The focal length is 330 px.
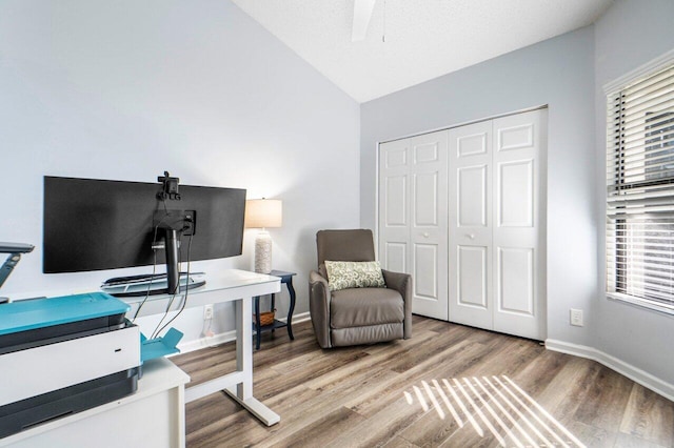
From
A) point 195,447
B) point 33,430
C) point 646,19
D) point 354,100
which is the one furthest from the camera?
point 354,100

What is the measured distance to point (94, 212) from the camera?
1.17m

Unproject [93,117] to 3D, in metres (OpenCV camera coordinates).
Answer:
(-1.62, -0.71, 2.22)

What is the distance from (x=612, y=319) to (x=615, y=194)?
90 cm

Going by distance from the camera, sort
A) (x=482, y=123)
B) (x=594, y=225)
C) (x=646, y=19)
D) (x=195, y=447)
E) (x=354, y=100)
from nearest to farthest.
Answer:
1. (x=195, y=447)
2. (x=646, y=19)
3. (x=594, y=225)
4. (x=482, y=123)
5. (x=354, y=100)

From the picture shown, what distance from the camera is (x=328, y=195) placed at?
3768 mm

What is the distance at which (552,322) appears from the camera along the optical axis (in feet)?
8.92

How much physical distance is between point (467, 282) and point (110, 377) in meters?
3.01

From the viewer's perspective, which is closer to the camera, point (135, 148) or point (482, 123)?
point (135, 148)

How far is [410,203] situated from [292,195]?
1.33 meters

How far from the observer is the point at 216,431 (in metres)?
1.65

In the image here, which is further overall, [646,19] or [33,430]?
[646,19]

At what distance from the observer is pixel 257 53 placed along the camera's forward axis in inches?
122

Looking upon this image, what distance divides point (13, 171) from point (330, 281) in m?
2.27

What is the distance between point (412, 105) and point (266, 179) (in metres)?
1.82

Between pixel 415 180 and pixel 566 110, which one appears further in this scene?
pixel 415 180

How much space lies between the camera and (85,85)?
7.18 ft

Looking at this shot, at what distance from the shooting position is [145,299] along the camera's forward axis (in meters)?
1.29

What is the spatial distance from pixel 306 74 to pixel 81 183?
2.84 meters

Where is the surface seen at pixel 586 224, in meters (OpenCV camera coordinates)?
(1.91, 0.00, 2.56)

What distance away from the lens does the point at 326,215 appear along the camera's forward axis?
3.75m

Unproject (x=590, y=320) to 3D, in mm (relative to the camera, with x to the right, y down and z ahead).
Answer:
(1938, 737, 2547)

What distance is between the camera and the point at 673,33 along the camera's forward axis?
1.92 metres
